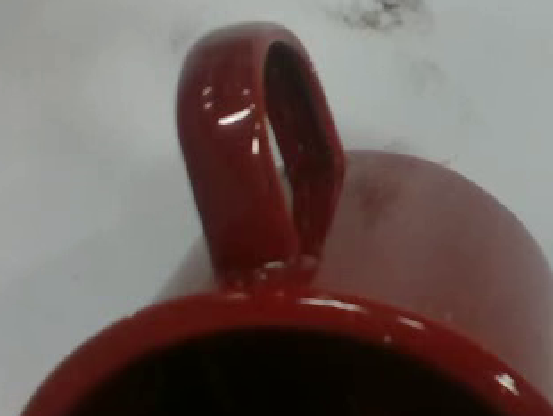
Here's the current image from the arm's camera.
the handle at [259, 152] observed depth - 0.135 m.
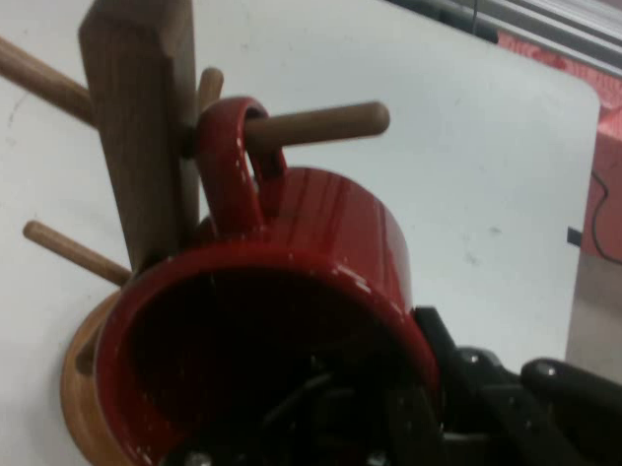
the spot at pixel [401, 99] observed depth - 0.597 m.
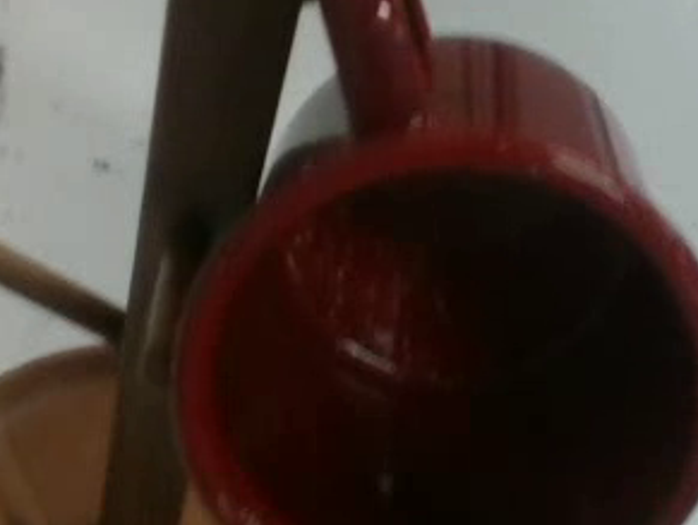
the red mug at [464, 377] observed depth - 0.339 m.
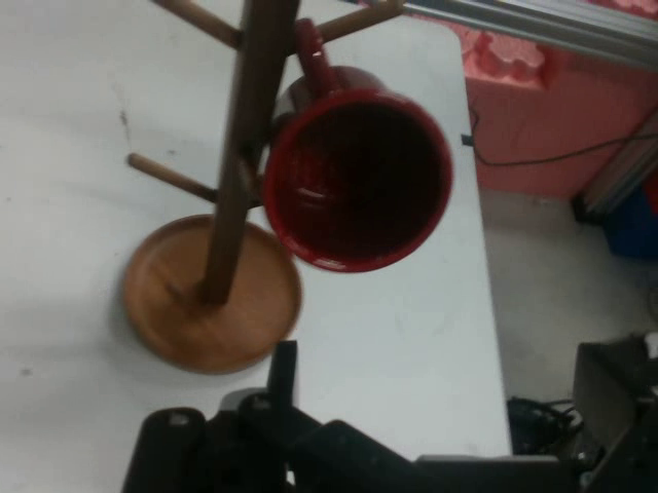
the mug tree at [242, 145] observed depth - 0.360 m.
